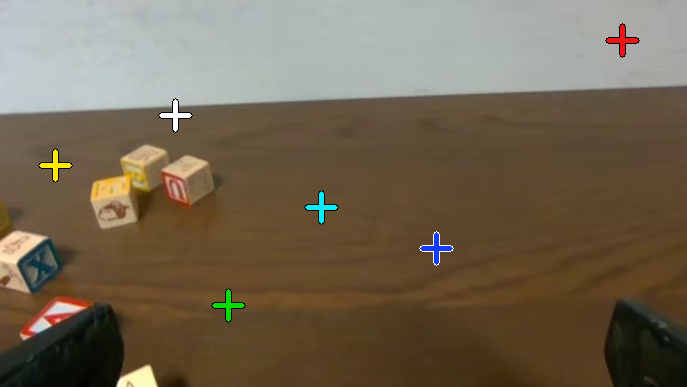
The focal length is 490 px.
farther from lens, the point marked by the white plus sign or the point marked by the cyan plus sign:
the point marked by the white plus sign
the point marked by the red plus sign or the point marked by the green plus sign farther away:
the point marked by the red plus sign
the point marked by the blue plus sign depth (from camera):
37 centimeters
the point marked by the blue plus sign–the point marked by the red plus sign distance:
39 centimeters
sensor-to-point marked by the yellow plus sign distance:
50 centimeters
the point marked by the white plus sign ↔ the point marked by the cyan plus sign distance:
26 centimeters
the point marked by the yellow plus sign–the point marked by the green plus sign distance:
29 centimeters
